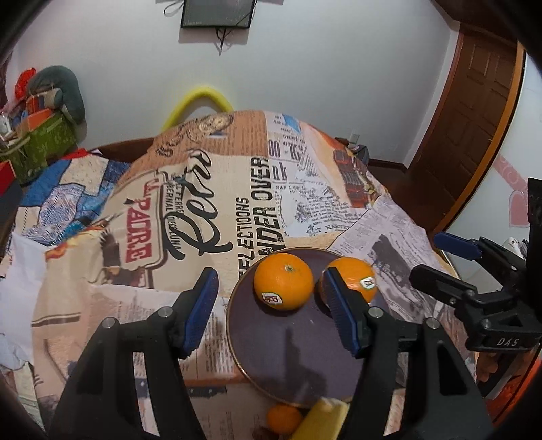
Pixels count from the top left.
**closer to camera: the spot at x=430, y=120 or the spot at x=395, y=71?**
spot at x=395, y=71

**Is the spot at x=190, y=276 further away from the camera than the spot at x=275, y=65?**
nope

**camera to the spot at x=148, y=308 distance pls
Answer in inches.**
6.9

**Which is closer: the spot at x=267, y=98, the spot at x=262, y=387?**
spot at x=262, y=387

**Length of the straight line joining the spot at x=275, y=65 and the spot at x=262, y=387? Answer in inches.**
58.0

